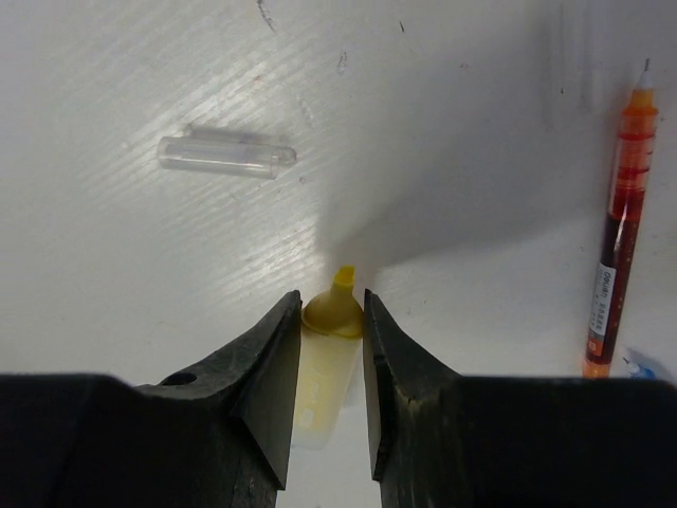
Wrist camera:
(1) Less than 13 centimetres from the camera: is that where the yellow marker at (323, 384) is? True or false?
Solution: false
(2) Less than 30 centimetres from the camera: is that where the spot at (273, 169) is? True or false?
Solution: true
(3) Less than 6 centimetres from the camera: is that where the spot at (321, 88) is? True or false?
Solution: false
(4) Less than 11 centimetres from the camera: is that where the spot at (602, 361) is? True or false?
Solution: false
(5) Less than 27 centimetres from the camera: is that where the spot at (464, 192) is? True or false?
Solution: true
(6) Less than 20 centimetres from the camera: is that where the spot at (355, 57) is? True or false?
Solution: true
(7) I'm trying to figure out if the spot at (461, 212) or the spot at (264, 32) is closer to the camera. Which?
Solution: spot at (264, 32)
